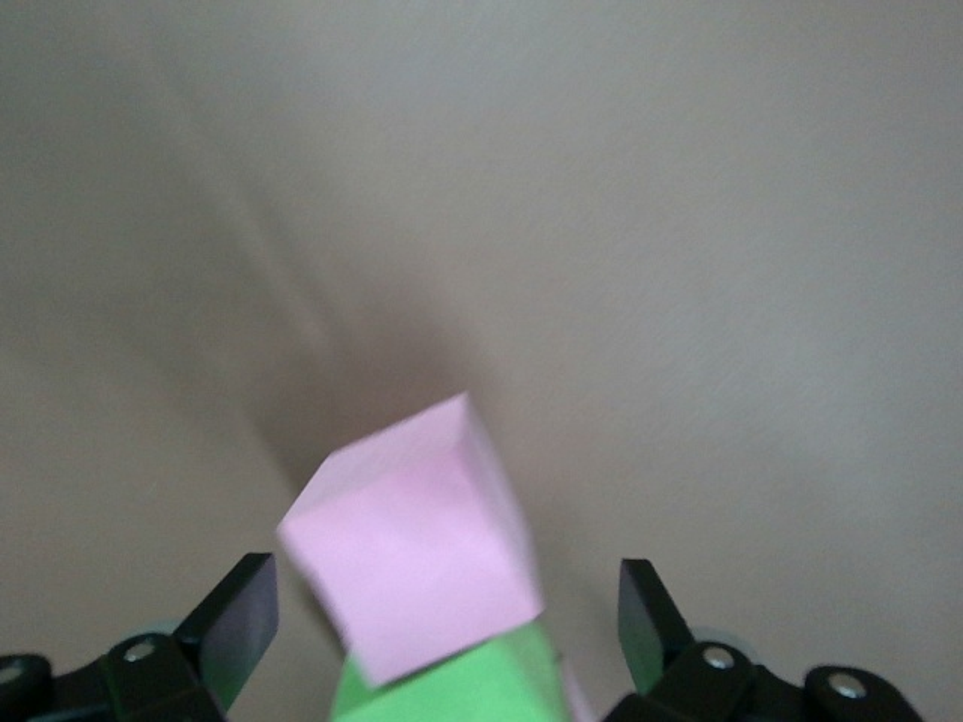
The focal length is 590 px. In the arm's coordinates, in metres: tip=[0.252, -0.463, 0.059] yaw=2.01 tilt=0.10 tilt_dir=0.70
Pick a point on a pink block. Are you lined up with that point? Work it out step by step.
Pink block: pixel (407, 534)
Where the gripper would land: (449, 587)
Gap right in the image ≈ -0.011 m
Gap up in the image ≈ 0.016 m
Image right, in the arm's axes = (cos(yaw), sin(yaw)) = (cos(2.01), sin(2.01)) = (-0.425, 0.905)
Image up, in the arm's axes = (-sin(yaw), cos(yaw)) = (-0.905, -0.425)
Move = gap right × image right + gap up × image up = -0.011 × (-0.425, 0.905) + 0.016 × (-0.905, -0.425) = (-0.010, -0.017) m
New position = tip + move = (0.252, -0.463) + (-0.010, -0.017) = (0.242, -0.480) m
Length of the move = √((-0.010)² + (-0.017)²) = 0.01972 m
Lined up (within 0.02 m)? 0.01972 < 0.02, so yes
